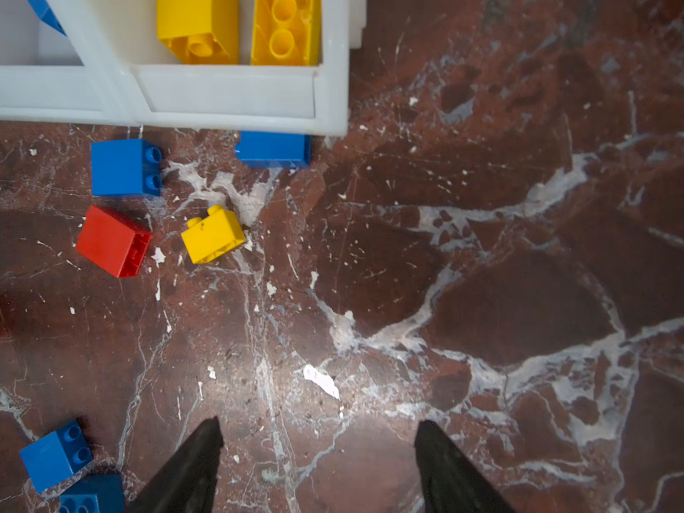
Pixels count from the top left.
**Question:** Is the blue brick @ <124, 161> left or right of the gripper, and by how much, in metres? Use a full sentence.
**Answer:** The lateral shift required before the jaws line up with the blue brick @ <124, 161> is 0.118 metres left.

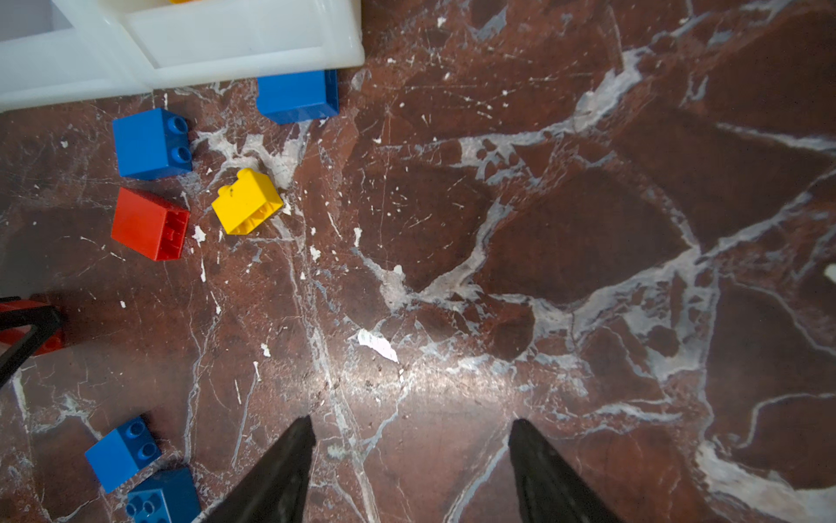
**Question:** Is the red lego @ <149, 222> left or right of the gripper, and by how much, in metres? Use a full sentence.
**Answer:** The lateral shift required before the jaws line up with the red lego @ <149, 222> is 0.154 metres left.

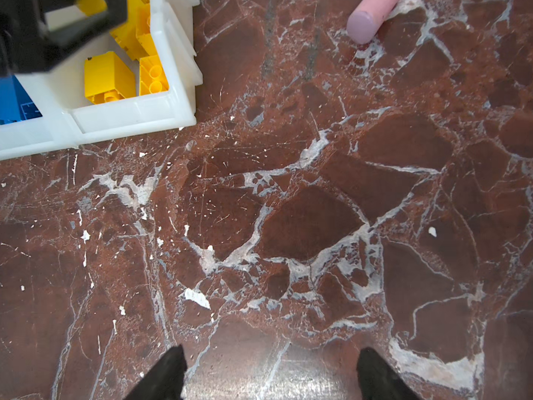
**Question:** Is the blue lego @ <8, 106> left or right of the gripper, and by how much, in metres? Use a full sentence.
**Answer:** The lateral shift required before the jaws line up with the blue lego @ <8, 106> is 0.239 metres left.

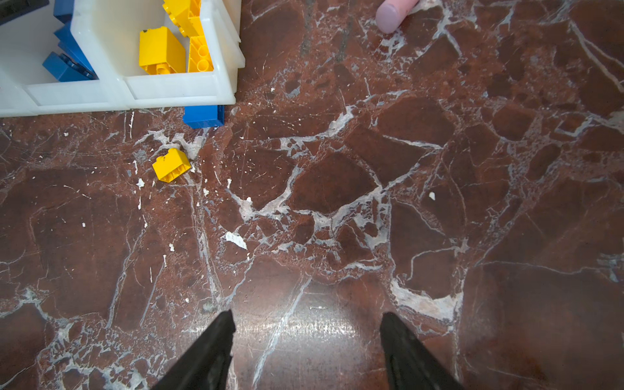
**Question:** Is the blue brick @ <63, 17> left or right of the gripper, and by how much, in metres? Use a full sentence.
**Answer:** The lateral shift required before the jaws line up with the blue brick @ <63, 17> is 0.256 metres left.

